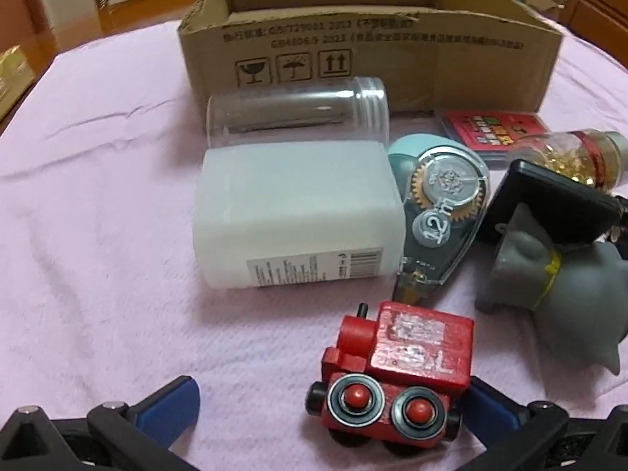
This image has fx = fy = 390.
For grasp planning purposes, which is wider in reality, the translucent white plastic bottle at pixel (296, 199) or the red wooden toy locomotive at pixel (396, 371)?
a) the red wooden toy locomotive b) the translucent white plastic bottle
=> b)
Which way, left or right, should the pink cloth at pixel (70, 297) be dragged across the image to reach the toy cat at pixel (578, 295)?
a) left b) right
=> b)
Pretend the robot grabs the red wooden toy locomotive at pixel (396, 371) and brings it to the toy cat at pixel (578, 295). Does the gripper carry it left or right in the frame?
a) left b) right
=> b)
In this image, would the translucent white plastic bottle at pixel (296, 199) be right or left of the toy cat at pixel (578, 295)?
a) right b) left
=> b)
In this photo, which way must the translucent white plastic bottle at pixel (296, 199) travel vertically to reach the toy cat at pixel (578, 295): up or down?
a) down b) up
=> a)
